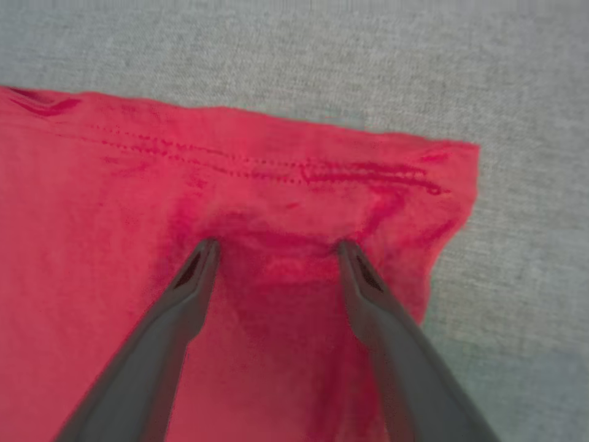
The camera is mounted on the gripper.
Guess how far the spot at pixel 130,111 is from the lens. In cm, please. 11.4cm
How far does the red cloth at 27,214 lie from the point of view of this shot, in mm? 112mm
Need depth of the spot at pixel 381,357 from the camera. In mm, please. 74mm
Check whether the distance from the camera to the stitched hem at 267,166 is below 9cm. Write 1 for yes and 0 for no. 0
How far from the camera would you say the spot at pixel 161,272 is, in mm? 110mm
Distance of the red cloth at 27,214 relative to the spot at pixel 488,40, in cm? 19.5cm
